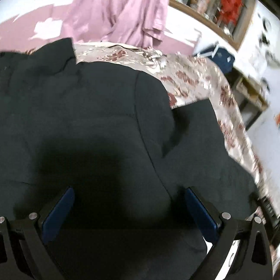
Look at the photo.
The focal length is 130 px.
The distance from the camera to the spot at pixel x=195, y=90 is 629mm.
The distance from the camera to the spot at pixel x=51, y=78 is 167mm.
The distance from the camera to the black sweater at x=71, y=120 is 124mm.
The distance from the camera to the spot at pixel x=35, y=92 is 138mm.
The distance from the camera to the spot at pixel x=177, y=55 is 795mm.
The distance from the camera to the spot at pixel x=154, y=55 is 720mm.
